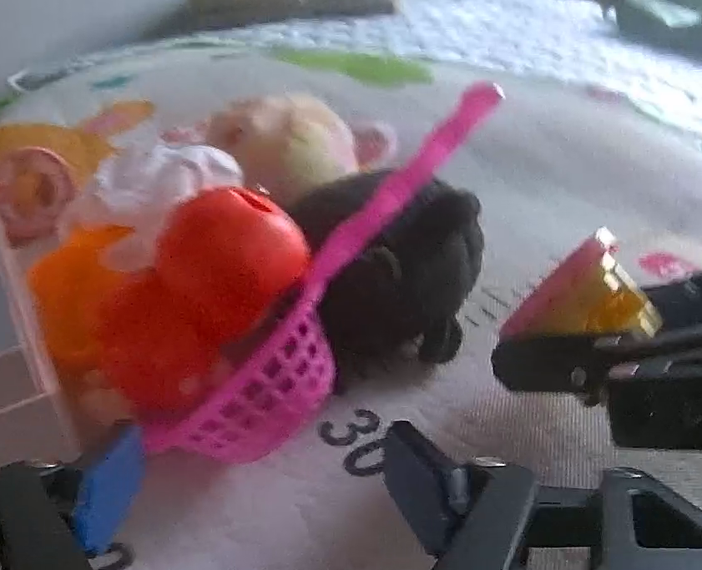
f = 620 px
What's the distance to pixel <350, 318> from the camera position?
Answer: approximately 21.4 cm
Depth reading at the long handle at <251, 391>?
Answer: approximately 17.9 cm
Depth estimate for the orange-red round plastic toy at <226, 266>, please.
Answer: approximately 17.5 cm
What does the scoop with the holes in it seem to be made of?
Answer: It seems to be made of plastic.
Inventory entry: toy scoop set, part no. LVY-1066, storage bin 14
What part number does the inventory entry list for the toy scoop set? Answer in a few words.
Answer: Part no. LVY-1066
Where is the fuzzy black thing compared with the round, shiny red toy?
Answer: The fuzzy black thing is just to the right of the round red toy.
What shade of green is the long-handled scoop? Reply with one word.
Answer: Pink
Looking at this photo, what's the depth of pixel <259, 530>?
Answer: approximately 18.6 cm
